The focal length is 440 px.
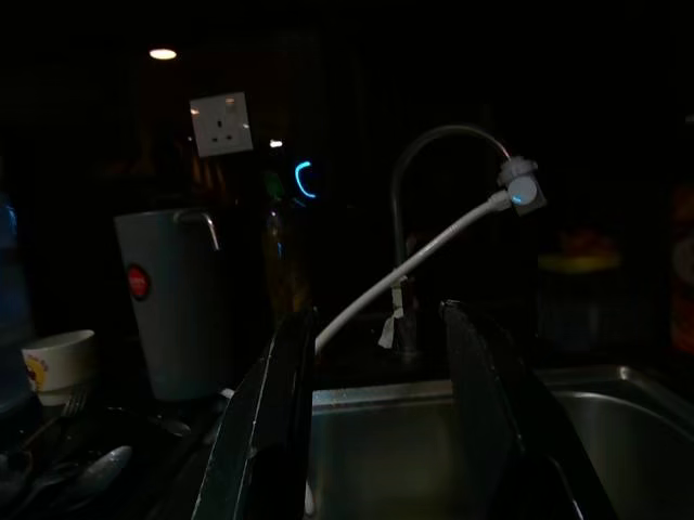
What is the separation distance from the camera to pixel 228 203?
0.653 meters

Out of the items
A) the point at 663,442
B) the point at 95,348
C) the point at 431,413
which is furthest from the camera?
the point at 95,348

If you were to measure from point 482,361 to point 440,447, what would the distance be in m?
0.505

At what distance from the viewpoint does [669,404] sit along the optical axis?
0.454 m

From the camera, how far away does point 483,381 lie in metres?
0.080

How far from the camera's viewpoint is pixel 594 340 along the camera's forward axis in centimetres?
56.3

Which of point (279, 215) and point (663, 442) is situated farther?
point (279, 215)

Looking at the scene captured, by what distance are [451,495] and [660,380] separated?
27.4 cm

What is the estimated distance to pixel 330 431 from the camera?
1.747ft

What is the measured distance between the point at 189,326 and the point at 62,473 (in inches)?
7.68

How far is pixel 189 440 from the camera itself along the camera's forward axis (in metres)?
0.481

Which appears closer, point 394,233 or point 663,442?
point 663,442

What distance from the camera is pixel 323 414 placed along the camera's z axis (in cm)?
53.3

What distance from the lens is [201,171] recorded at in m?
0.651

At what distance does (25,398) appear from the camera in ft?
1.898

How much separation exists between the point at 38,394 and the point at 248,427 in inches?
26.09

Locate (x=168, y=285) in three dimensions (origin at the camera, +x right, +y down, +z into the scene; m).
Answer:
(-0.219, 0.039, 0.532)

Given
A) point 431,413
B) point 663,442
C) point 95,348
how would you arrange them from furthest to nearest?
1. point 95,348
2. point 431,413
3. point 663,442

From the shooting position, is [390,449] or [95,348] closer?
[390,449]

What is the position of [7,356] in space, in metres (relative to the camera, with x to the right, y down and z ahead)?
(-0.450, 0.137, 0.573)

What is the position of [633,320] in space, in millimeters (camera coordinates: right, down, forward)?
(363, 86, 556)

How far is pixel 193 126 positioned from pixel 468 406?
0.650 metres
